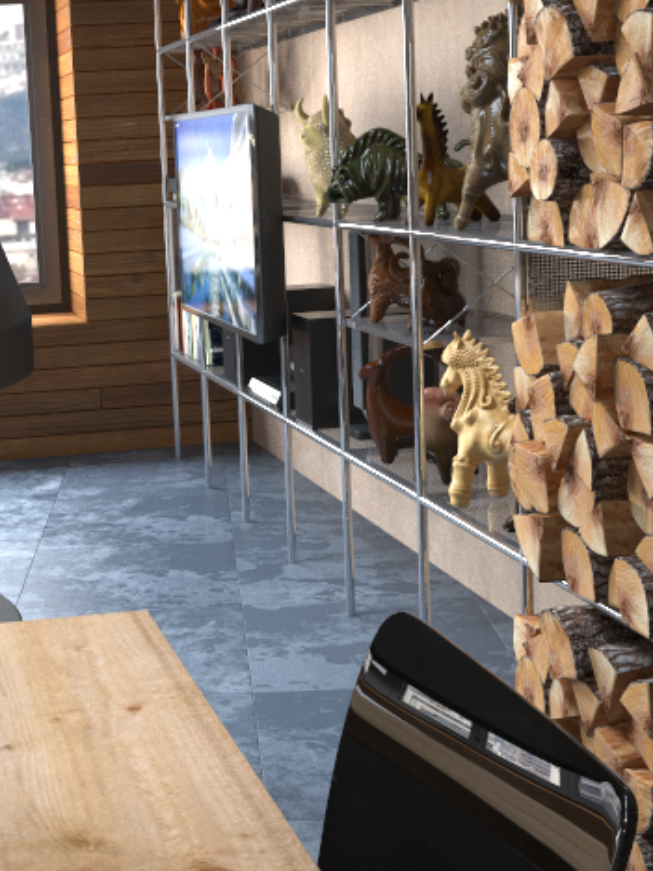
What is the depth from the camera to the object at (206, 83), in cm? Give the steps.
Edge pixels: (206, 49), (210, 109)
True size parallel to the image plane ≈ 22.2 cm
Size in pixels = √((210 - 206)² + (109 - 49)²) = 60 px
Focal length ≈ 1650 px
Distance from the camera = focal length · true size / size in pixels = 1650 · 22.2 / 60 = 610.5 cm
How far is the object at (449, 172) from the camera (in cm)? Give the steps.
Edge pixels: (433, 95), (462, 228)
True size parallel to the image plane ≈ 29.9 cm
Size in pixels = √((462 - 433)² + (228 - 95)²) = 136 px
Distance from the camera = focal length · true size / size in pixels = 1650 · 29.9 / 136 = 362.8 cm
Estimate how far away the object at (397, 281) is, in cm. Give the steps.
Edge pixels: (368, 301), (465, 301)
True size parallel to the image plane ≈ 23.1 cm
Size in pixels = 465 - 368 = 97 px
Distance from the camera = focal length · true size / size in pixels = 1650 · 23.1 / 97 = 392.9 cm
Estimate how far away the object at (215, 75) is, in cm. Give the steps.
Edge pixels: (217, 47), (217, 108)
True size parallel to the image plane ≈ 21.6 cm
Size in pixels = 108 - 47 = 61 px
Distance from the camera = focal length · true size / size in pixels = 1650 · 21.6 / 61 = 584.3 cm
